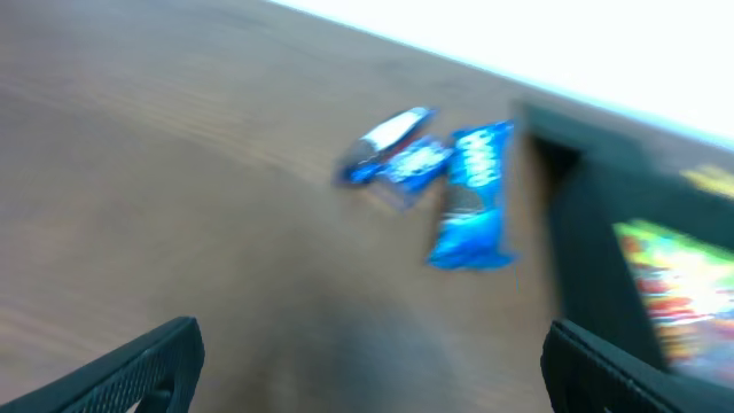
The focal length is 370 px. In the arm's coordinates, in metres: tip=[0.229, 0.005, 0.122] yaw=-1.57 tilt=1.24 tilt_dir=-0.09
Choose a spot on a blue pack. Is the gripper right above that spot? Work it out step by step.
Blue pack: pixel (473, 219)
Where the gripper would land: below the image
Offset right in the image: about 0.100 m
Offset up in the image: about 0.142 m
Image right, in the arm's axes = (cos(yaw), sin(yaw)) = (cos(-1.57), sin(-1.57)) = (0.001, -1.000)
Image up, in the arm's axes = (-sin(yaw), cos(yaw)) = (1.000, 0.001)
Move = offset right * image right + offset up * image up = 0.100 * (0.001, -1.000) + 0.142 * (1.000, 0.001) = (0.142, -0.100) m
New position = tip + move = (0.229, 0.005) + (0.142, -0.100) = (0.371, -0.095) m
Distance to move = sqrt(0.142^2 + (-0.100)^2) = 0.174 m
Lined up (within 0.02 m)? 0.174 >= 0.02, so no
